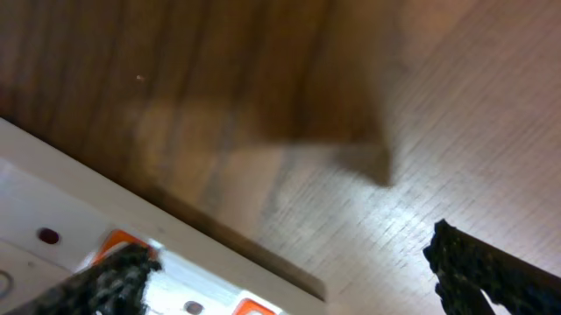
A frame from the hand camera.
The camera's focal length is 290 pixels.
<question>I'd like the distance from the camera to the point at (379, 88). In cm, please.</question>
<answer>approximately 10.0 cm</answer>
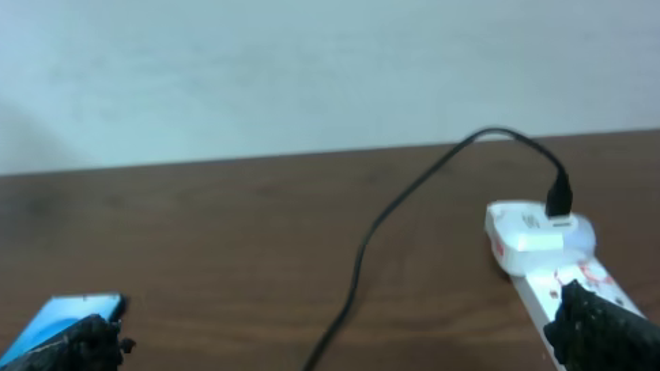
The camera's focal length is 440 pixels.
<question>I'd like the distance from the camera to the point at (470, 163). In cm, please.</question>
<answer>approximately 56.9 cm</answer>
